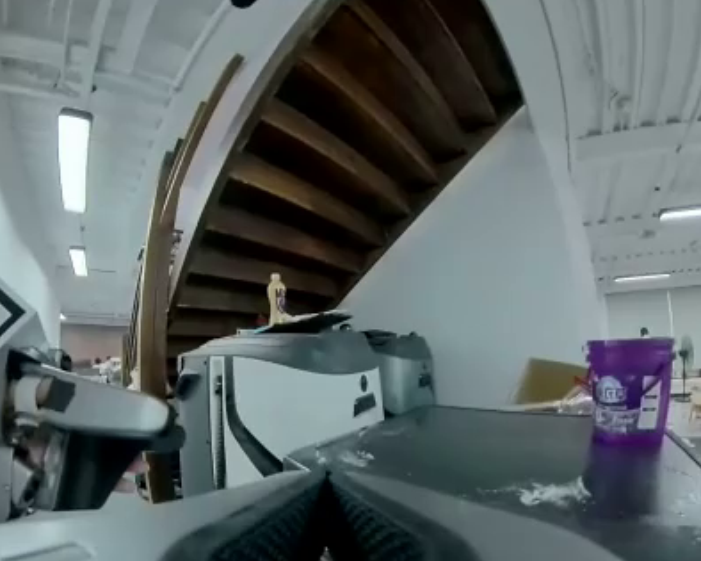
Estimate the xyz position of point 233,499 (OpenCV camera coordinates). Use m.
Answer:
(-0.038, 0.069, 0.063)

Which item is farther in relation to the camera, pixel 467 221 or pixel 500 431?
pixel 467 221

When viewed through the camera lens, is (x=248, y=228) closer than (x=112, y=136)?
Yes

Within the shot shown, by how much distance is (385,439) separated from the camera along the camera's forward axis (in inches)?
17.35

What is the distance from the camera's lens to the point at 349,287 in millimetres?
2118

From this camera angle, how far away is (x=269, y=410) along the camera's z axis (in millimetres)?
595

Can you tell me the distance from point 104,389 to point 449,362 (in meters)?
1.680

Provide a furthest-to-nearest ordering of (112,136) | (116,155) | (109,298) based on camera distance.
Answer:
(109,298) > (116,155) > (112,136)

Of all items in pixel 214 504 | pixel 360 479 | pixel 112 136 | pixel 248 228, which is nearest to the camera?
pixel 214 504

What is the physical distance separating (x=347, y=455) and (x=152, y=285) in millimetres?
1531

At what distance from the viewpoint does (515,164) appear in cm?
154.9

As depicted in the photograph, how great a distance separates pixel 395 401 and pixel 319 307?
1.155 m

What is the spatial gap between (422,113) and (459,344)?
132.0cm

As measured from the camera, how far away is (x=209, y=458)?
62.3 centimetres

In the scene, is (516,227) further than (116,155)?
No

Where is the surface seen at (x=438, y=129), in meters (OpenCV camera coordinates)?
(0.512, -0.896, 1.510)

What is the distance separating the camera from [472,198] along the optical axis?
167.2 cm

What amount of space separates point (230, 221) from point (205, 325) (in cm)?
79.7

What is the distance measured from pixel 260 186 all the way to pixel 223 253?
1.617 feet

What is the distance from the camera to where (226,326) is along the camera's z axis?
1.773 meters

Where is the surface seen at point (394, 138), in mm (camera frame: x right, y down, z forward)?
(230, -749, 1381)

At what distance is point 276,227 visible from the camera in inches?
59.42

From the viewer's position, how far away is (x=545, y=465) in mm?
272
